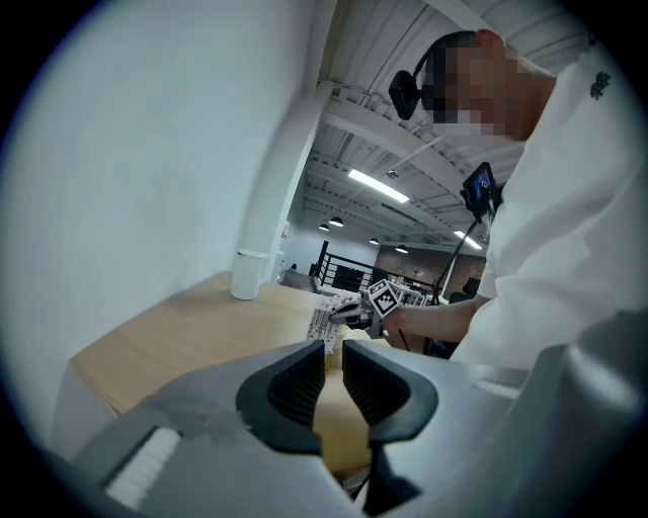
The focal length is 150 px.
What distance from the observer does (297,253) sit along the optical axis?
4663mm

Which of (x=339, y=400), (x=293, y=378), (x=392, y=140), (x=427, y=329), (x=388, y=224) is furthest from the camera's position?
(x=388, y=224)

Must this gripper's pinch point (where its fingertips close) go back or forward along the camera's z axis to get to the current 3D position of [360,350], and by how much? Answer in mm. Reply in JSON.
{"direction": "back", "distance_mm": 24}

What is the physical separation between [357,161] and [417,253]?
3.273 m

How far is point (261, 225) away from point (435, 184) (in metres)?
3.126

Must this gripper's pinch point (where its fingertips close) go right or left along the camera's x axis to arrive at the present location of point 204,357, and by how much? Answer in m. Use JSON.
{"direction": "left", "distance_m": 0.331}

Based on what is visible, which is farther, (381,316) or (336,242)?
(336,242)

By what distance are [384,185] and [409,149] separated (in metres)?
0.715

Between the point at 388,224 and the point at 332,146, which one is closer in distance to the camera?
the point at 332,146

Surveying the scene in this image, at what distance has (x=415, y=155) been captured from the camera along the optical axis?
1606 mm

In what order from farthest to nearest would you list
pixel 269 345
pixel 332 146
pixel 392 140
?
pixel 332 146
pixel 392 140
pixel 269 345

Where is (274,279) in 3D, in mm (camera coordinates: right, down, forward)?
(-751, 280, 2138)

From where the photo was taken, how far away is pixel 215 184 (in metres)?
0.606

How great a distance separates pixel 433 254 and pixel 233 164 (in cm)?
503.3

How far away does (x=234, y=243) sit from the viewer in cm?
106.4

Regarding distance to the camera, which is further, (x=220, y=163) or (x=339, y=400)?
(x=220, y=163)

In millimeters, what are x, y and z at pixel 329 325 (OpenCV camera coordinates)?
(7, 191, 429)

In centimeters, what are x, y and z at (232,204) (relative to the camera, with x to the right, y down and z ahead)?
(-59.9, -35.2, 85.2)

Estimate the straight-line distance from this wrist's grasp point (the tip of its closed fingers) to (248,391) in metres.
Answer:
0.074

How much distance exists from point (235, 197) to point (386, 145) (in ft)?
6.390

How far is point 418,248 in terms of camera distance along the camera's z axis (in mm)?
4378

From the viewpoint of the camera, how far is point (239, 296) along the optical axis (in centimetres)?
68.6

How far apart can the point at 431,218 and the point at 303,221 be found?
12.161 ft

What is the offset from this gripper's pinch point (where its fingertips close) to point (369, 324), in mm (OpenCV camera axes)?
(111, 129, 300)

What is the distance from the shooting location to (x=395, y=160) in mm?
2304

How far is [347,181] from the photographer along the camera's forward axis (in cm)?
352.6

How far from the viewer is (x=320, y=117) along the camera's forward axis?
54.93 inches
